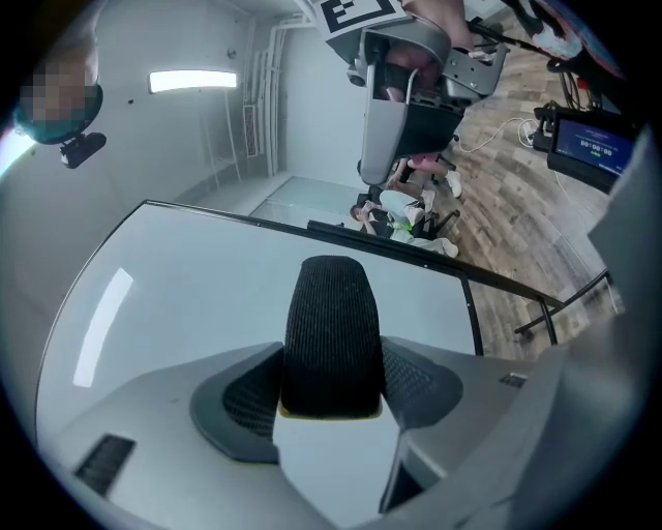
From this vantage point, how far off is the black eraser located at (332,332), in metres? 0.100 m
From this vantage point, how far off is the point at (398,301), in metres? 0.212 m
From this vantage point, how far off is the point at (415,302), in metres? 0.214 m
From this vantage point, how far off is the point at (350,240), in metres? 0.274 m
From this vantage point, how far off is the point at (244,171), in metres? 2.625 m
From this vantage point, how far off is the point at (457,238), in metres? 1.203 m
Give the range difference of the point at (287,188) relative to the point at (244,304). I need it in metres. 2.448 m
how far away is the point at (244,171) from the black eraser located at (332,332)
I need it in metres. 3.592 m
